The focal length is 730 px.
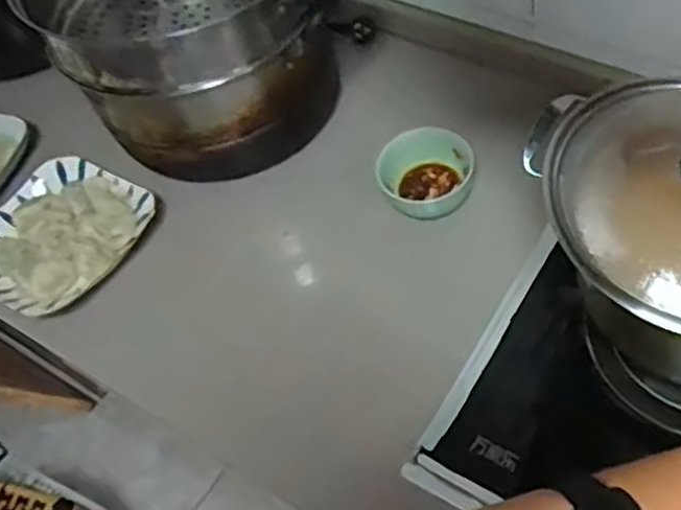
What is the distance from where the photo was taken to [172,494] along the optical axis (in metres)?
1.515

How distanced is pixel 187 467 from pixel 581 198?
111.7 cm

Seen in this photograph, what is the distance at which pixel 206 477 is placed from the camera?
146.8 centimetres

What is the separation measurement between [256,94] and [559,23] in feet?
1.202

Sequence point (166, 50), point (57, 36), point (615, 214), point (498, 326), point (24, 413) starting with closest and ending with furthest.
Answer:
point (615, 214), point (498, 326), point (166, 50), point (57, 36), point (24, 413)

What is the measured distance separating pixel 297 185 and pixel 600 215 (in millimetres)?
477

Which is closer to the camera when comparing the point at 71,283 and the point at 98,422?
the point at 71,283

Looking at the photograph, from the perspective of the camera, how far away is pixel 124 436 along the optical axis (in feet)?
5.257

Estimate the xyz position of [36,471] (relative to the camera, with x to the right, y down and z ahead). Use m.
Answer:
(-0.588, 0.427, 1.600)

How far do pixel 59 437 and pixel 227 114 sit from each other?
1013 mm

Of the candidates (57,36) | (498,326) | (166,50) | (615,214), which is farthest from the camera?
(57,36)

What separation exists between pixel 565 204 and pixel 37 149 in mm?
742

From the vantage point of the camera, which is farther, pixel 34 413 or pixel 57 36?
pixel 34 413

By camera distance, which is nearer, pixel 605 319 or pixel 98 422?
pixel 605 319

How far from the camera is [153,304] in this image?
0.993 meters

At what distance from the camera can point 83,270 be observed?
83.2 centimetres

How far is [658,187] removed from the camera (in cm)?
57.9

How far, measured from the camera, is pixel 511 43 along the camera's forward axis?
35.22 inches

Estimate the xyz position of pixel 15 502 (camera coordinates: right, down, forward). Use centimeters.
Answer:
(-49.4, 38.3, 126.3)

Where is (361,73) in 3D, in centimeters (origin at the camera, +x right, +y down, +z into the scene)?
(3.1, -23.9, 95.5)

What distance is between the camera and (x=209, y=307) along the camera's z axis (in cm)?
106.2

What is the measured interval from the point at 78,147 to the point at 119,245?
28.1cm

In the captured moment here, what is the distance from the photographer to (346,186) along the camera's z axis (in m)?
1.024
